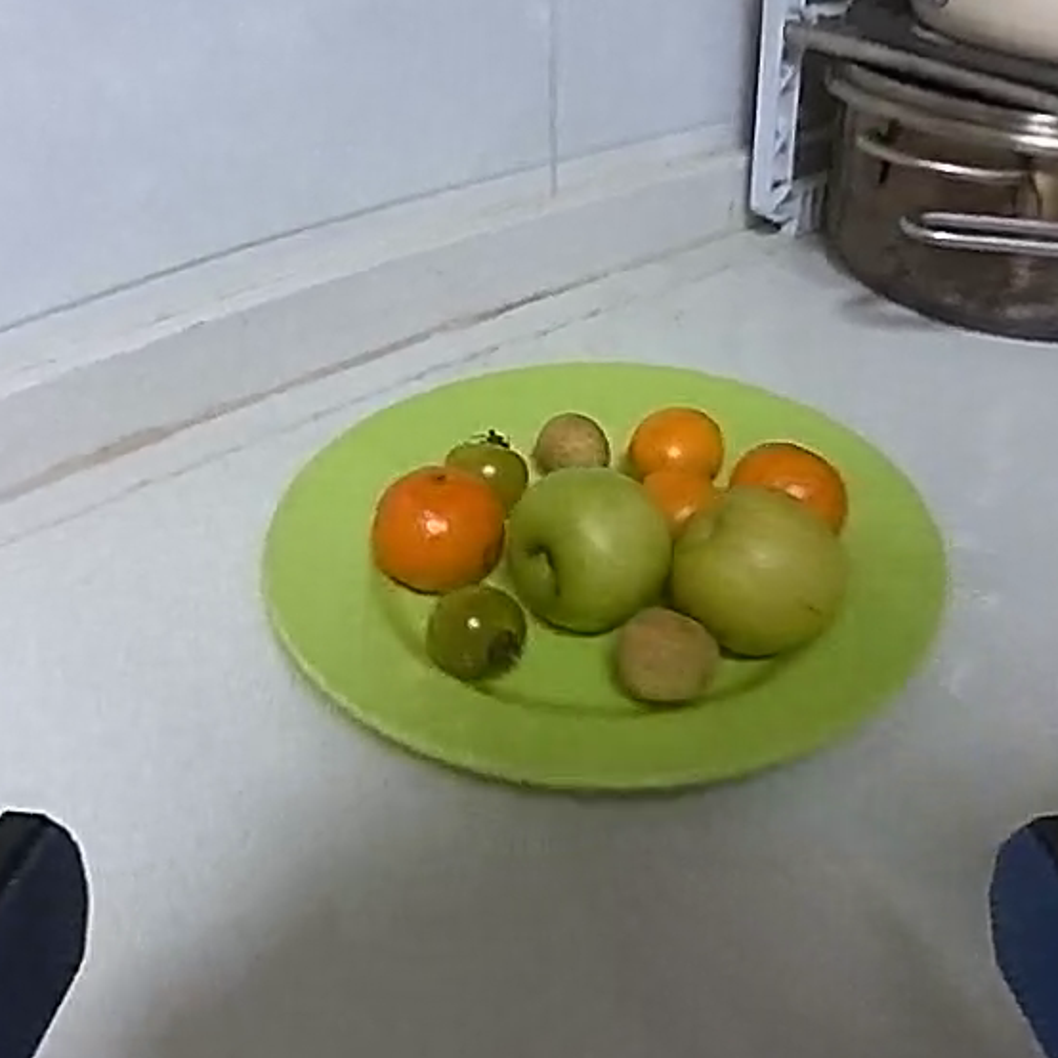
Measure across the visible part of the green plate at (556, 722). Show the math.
True size ≈ 21.7 cm
Opposite edges: (262, 576), (944, 576)
Size in pixels = 944 − 262 = 682 px
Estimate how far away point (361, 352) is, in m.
0.519
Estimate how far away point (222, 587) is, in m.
0.390
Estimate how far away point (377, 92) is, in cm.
48.2
